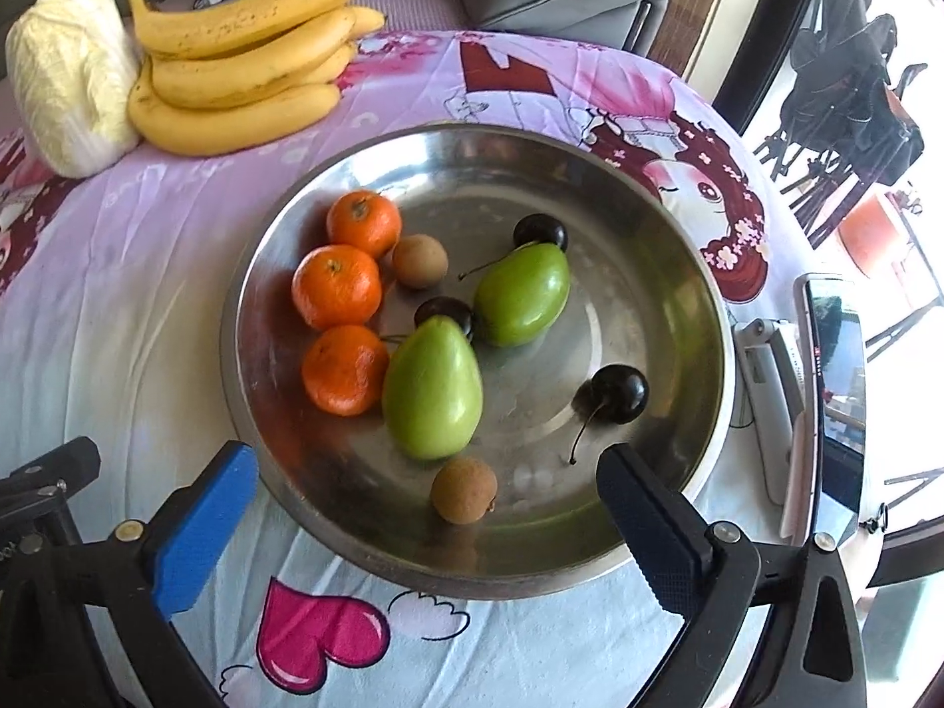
Does the green fruit located at (433, 388) measure less than 2 cm from side to side? Write 1 for yes and 0 for no. 0
Is the steel bowl nearer the camera than the green fruit located at (433, 388), or is it the reverse? Answer in a sentence. The closer one is the green fruit.
